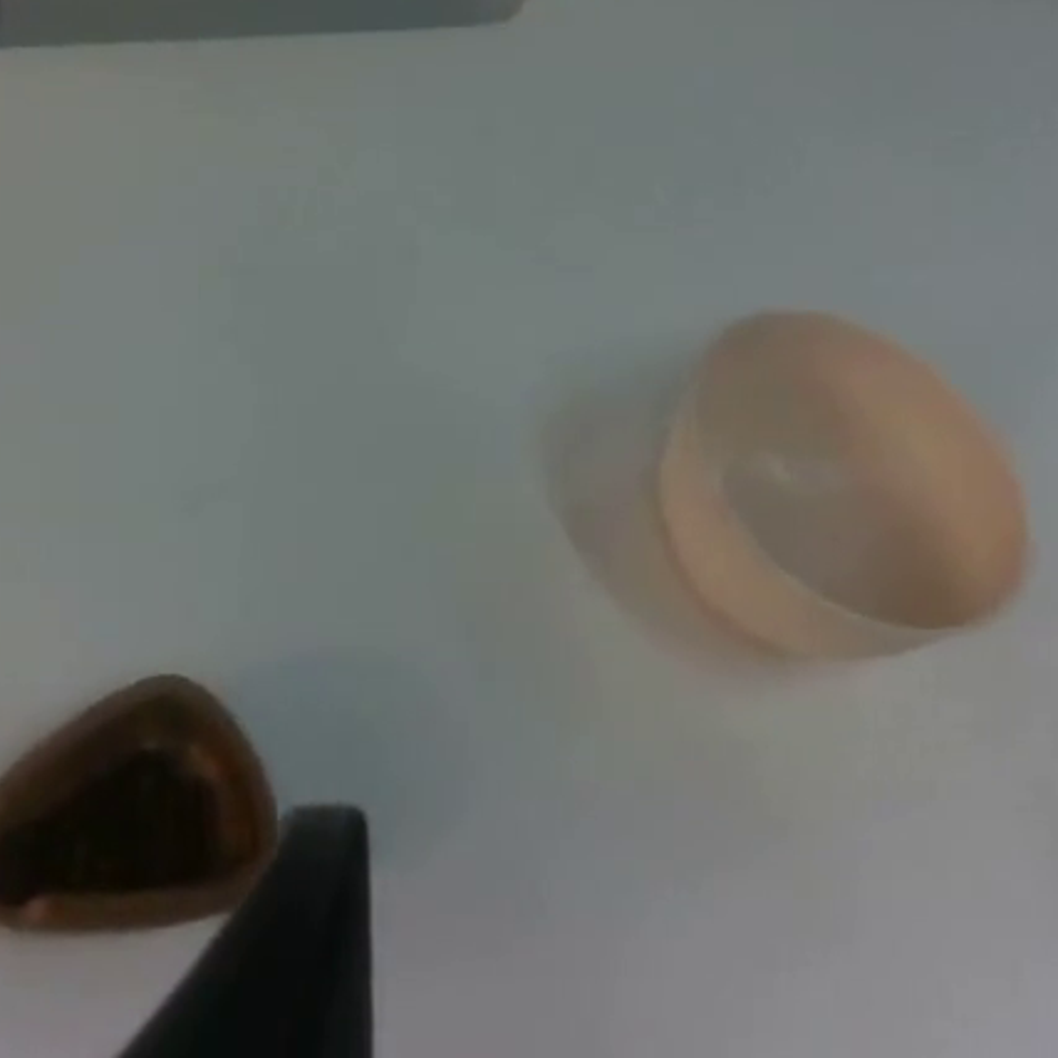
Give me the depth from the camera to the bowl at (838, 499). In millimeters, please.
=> 643
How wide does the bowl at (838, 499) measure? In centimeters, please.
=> 14
